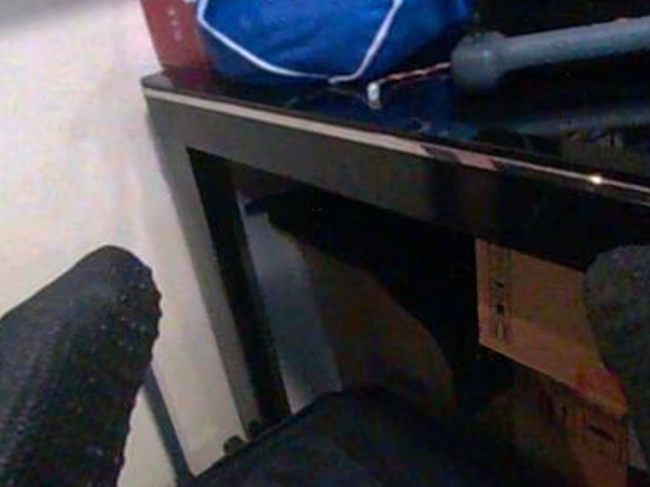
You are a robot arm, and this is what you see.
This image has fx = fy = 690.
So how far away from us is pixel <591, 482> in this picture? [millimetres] ~777 millimetres
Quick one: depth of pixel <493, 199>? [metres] ~0.472 metres
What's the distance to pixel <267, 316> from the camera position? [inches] ~41.5 inches
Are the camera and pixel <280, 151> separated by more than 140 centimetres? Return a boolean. false
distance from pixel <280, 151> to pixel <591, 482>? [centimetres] ~50.4 centimetres
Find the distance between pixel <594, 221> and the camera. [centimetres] ~41.3 centimetres
